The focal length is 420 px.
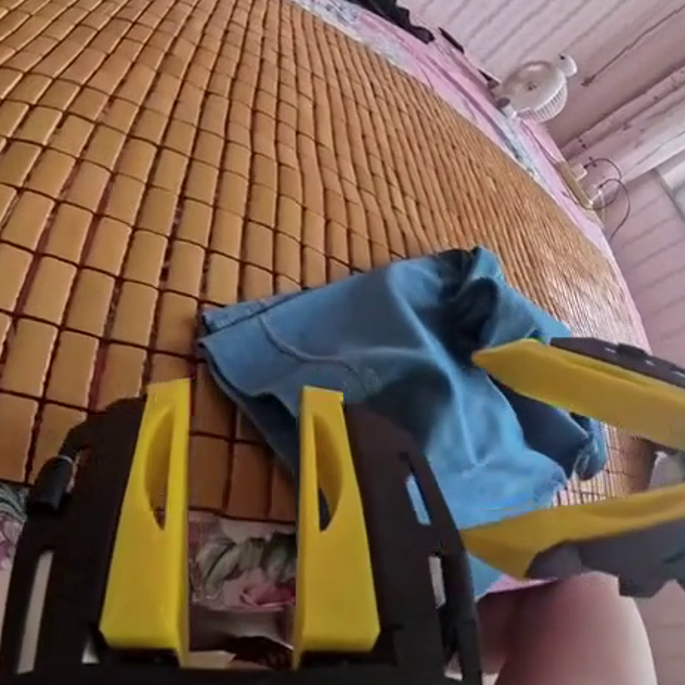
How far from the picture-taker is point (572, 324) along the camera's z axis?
91.7 cm

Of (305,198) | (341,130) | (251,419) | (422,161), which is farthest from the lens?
(422,161)

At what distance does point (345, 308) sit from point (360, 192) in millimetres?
233

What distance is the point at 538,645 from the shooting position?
1.619 ft

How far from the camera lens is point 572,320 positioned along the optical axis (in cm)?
93.2

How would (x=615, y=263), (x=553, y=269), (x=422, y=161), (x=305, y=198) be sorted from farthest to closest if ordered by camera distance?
(x=615, y=263), (x=553, y=269), (x=422, y=161), (x=305, y=198)

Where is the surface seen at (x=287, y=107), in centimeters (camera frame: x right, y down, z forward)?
(-6.4, -32.6, 53.2)

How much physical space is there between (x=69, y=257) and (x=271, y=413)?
0.608ft

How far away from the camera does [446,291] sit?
48.7 cm

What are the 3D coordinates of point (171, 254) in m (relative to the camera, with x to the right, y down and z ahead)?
(-0.134, -0.072, 0.312)

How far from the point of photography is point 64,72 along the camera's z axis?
32.0 centimetres

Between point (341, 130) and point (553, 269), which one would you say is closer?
point (341, 130)

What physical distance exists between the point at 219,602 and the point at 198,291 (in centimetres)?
23.4

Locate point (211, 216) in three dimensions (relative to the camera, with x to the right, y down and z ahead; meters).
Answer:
(-0.113, -0.115, 0.354)

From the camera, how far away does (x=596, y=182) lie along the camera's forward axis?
1.835m

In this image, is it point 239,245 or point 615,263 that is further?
point 615,263

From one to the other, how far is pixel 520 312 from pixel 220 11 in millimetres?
683

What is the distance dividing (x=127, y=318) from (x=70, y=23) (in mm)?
442

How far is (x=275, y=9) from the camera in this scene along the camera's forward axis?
2.412 feet

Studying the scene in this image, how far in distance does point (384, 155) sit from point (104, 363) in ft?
1.844

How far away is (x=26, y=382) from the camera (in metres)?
0.205

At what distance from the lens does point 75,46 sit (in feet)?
1.148
